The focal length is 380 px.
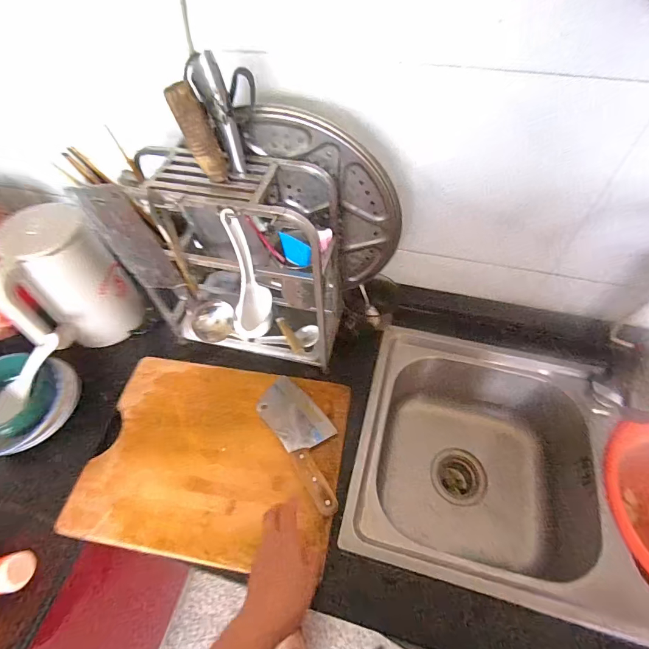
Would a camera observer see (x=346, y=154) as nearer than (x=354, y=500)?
Yes

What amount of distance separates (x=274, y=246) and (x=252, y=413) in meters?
0.29

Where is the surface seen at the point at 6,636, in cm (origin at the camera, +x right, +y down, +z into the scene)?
(-42.6, 41.7, 50.7)

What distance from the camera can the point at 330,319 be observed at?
0.70 m

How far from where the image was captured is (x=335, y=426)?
2.055ft

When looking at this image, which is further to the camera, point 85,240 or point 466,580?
point 85,240

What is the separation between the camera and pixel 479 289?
2.527 feet

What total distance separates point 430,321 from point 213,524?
542mm

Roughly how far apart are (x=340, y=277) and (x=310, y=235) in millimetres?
215

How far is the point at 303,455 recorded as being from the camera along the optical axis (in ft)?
1.90

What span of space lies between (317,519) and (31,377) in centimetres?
52.1

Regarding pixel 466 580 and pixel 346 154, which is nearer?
pixel 346 154

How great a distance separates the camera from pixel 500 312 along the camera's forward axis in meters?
0.74

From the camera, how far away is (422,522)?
74.3cm

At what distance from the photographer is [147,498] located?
56.5 cm

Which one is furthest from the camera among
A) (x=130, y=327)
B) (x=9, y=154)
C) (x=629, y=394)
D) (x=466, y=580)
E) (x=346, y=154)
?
(x=9, y=154)

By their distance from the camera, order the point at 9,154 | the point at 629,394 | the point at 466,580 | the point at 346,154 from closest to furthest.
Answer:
the point at 346,154 → the point at 466,580 → the point at 629,394 → the point at 9,154

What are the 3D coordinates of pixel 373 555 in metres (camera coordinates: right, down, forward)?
(0.070, 0.329, 0.540)

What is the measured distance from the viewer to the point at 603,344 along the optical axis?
66.2 centimetres

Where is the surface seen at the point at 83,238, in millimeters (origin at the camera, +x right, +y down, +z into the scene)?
(-400, -142, 629)

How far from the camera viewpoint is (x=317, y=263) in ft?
1.55

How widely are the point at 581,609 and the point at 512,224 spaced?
0.58 meters

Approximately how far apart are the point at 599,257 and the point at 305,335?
1.661 ft
